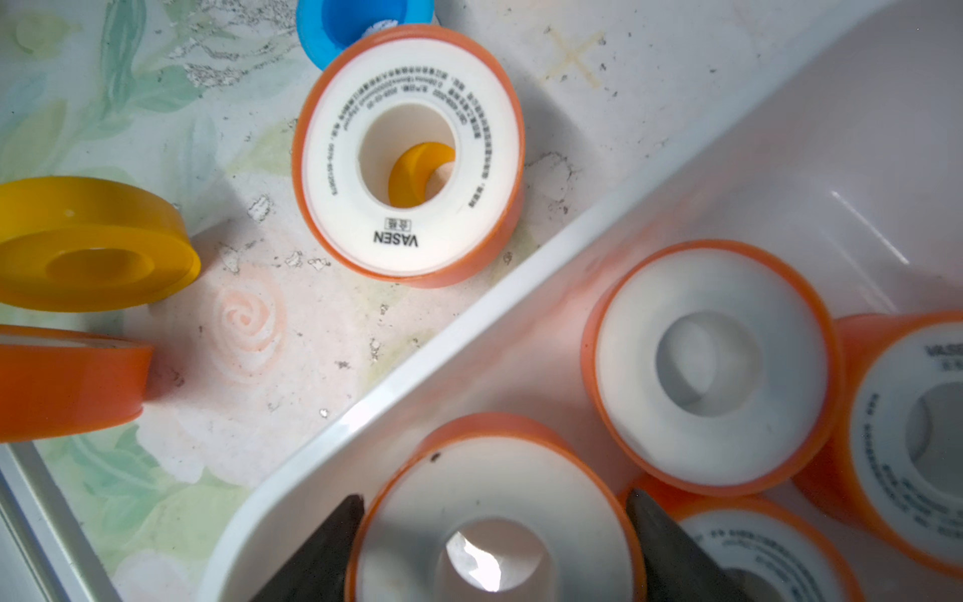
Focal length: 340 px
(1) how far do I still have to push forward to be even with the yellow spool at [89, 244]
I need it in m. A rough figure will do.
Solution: About 0.05 metres
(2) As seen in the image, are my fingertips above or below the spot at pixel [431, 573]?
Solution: Above
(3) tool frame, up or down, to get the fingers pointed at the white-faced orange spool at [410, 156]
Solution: Up
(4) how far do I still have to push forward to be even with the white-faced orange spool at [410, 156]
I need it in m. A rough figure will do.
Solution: About 0.08 metres
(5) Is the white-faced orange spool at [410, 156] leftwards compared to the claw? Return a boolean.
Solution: True
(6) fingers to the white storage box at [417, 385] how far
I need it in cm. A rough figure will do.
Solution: About 4 centimetres
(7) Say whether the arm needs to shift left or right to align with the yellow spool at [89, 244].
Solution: Left
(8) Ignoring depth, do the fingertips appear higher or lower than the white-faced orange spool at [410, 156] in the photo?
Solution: Lower
